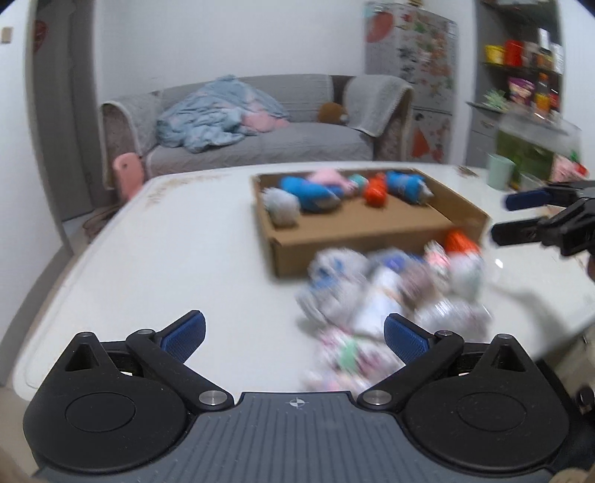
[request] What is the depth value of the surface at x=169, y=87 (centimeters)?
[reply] 155.5 centimeters.
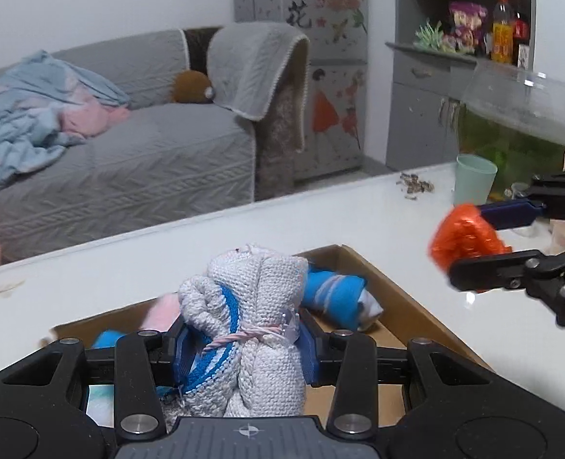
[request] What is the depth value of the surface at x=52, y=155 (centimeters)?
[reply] 100.4 centimeters.
